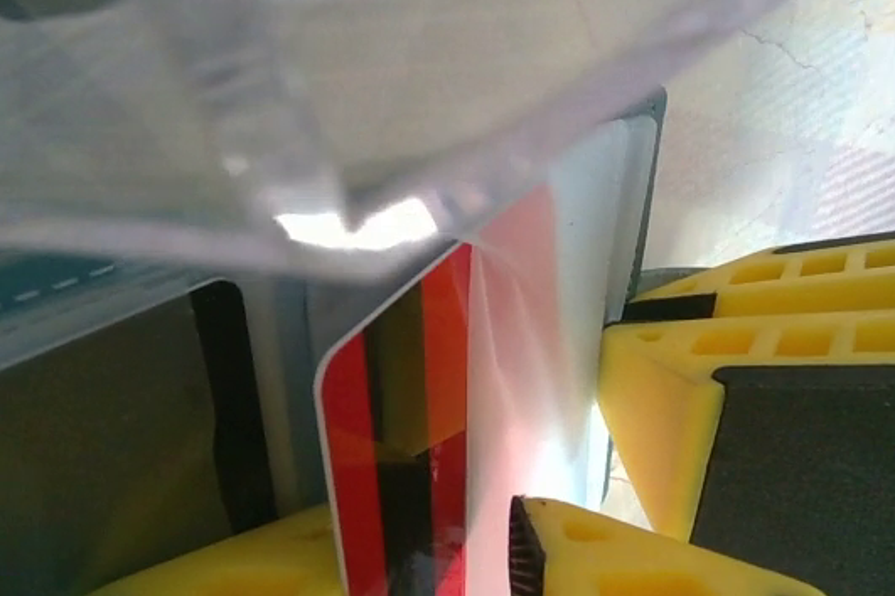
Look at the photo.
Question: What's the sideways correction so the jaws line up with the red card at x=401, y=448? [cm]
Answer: Left 0.5 centimeters

